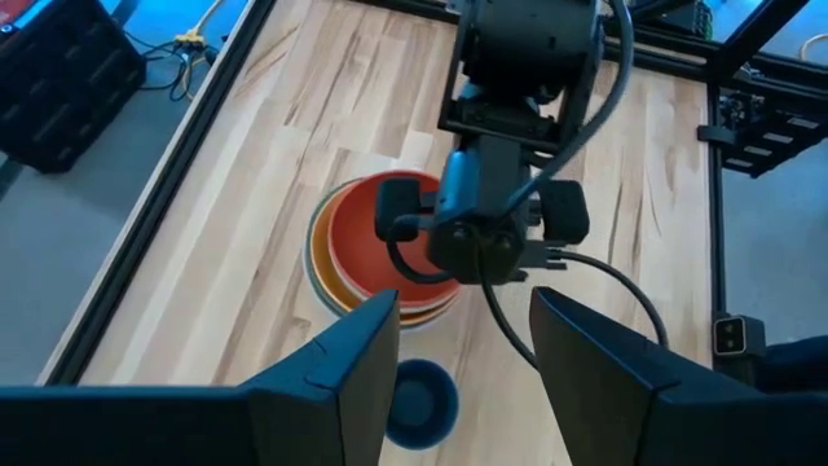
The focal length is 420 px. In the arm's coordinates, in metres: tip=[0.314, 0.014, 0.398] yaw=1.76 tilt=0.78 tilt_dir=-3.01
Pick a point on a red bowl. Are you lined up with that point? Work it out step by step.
Red bowl: at (359, 246)
Spot straight below the gripper: (412, 395)
Offset right in the picture ~ -0.055 m
Offset up in the picture ~ 0.135 m
Picture right, in the arm's axes = (cos(yaw), sin(yaw)) = (cos(1.76), sin(1.76)) = (-0.188, 0.982)
Picture up, in the arm's axes = (-sin(yaw), cos(yaw)) = (-0.982, -0.188)
Move = offset right * picture right + offset up * picture up = -0.055 * (-0.188, 0.982) + 0.135 * (-0.982, -0.188) = (-0.122, -0.079) m
Goal = tip + move = (0.314, 0.014) + (-0.122, -0.079) = (0.192, -0.065) m
Distance to move = sqrt((-0.122)**2 + (-0.079)**2) = 0.145 m
Lined up (within 0.02 m)? 0.145 >= 0.02, so no
